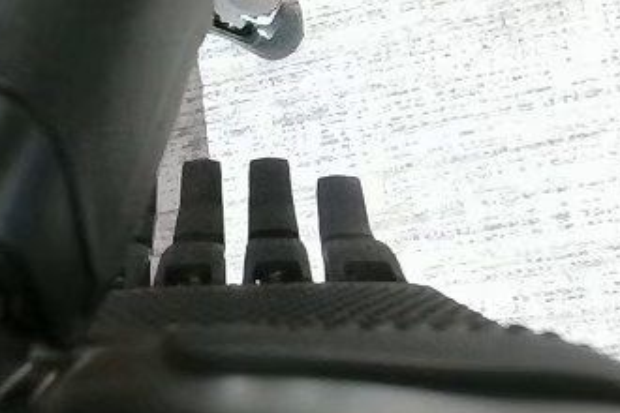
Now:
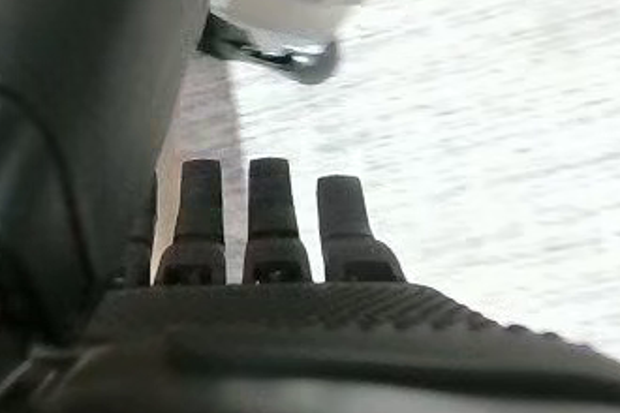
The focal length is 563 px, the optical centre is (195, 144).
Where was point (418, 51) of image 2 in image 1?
[374, 32]
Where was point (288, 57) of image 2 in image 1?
[248, 29]
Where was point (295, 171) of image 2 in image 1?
[253, 144]
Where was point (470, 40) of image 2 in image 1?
[424, 24]
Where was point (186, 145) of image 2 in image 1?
hidden
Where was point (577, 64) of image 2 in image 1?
[523, 52]
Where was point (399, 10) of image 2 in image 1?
out of view
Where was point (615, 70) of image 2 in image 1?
[558, 59]
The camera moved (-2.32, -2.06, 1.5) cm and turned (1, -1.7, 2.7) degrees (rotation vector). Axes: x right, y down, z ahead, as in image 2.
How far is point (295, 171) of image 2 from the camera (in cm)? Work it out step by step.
Same point in image 1: (253, 144)
Lens distortion: small
Without the rotation = (253, 144) rotated by (-1, 1.7, -2.7) degrees = (270, 151)
Shift in x = 270 - 295 = -25 px
Pixels from centre = 270 - 195 = 75 px
Depth = (focal length * move right - pixels from centre * move ahead) / shift = (563 * (-2.32) - 75 * 1.5) / (-25) = (-1306.16 - 112.5) / (-25) = -1418.66 / (-25) = 56.7 cm
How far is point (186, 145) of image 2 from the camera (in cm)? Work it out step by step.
Same point in image 1: hidden, so can't triangulate
Depth: about 57.5 cm
